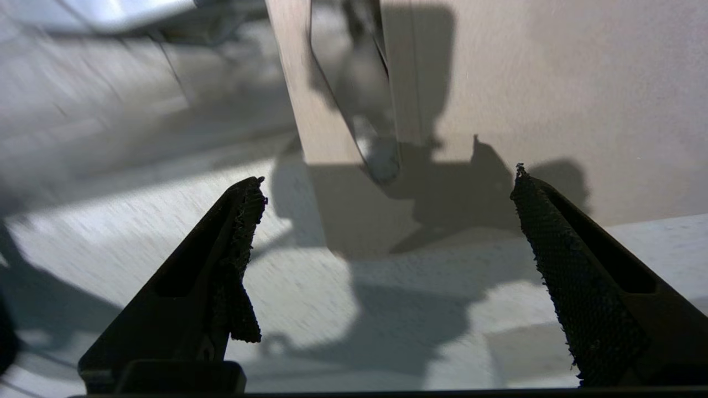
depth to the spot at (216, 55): 16.2 cm
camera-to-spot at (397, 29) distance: 15.2 cm
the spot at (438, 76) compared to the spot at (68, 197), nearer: the spot at (438, 76)
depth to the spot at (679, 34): 15.1 cm
